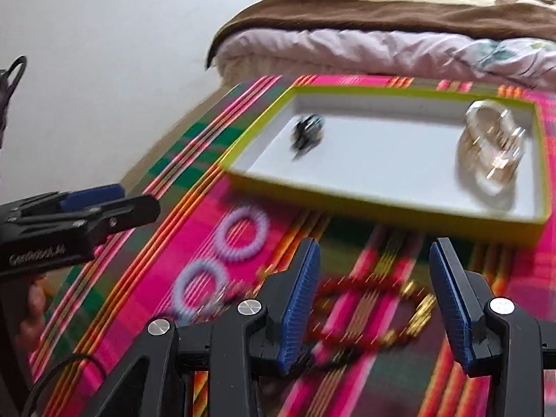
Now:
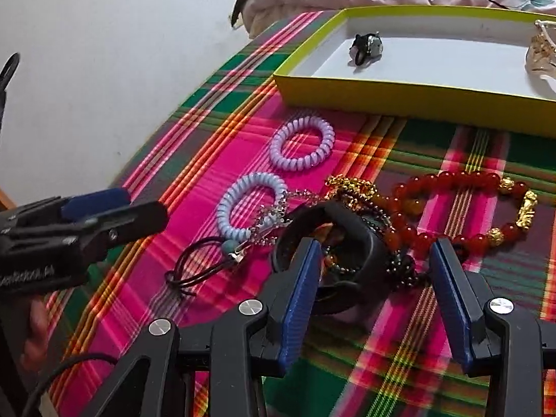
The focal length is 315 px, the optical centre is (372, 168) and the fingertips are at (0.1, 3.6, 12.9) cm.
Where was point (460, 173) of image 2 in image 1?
[367, 278]
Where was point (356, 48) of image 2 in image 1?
[297, 132]
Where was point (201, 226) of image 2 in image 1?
[160, 301]
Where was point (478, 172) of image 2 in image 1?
[384, 277]
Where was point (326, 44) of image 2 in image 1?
[272, 125]
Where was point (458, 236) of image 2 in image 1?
[358, 334]
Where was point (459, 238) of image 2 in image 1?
[359, 336]
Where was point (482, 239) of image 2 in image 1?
[378, 339]
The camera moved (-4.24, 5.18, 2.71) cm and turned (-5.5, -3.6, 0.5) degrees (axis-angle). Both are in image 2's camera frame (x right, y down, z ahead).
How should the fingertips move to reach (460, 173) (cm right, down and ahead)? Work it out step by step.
Match in image 1: (367, 278)
Lens distortion: small
Corrected for the turn = (367, 278) rotated by (5.5, 3.6, -0.5) degrees = (387, 245)
Shift in x = 387 - 460 = -73 px
Pixels from centre = 387 - 372 = 15 px
Depth = (focal length * move right - pixels from centre * move ahead) / shift = (315 * (-4.24) - 15 * 2.71) / (-73) = (-1335.6 - 40.65) / (-73) = -1376.25 / (-73) = 18.9 cm
Right of the camera = (x - centre x) * depth / focal length = (460 - 372) * 18.9 / 315 = 5.3 cm
Down from the camera = (y - centre y) * depth / focal length = (173 - 168) * 18.9 / 315 = 0.3 cm
From the fingertips = (right, down, depth) - fingertips = (5.3, 0.3, 18.9) - (0.1, 3.6, 12.9) = (5.2, -3.3, 6.0) cm
Would the fingertips close on that exact spot? no
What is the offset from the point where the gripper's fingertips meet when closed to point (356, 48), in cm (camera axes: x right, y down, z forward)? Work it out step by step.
Match in image 1: (297, 132)
Lens distortion: too large to triangulate
Depth by eye ≈ 29.3 cm
Right of the camera ≈ -1.6 cm
Down from the camera ≈ -11.8 cm
From the fingertips = (right, down, depth) - fingertips = (-1.6, -11.8, 29.3) - (0.1, 3.6, 12.9) = (-1.7, -15.4, 16.4) cm
Would the fingertips close on that exact spot? no
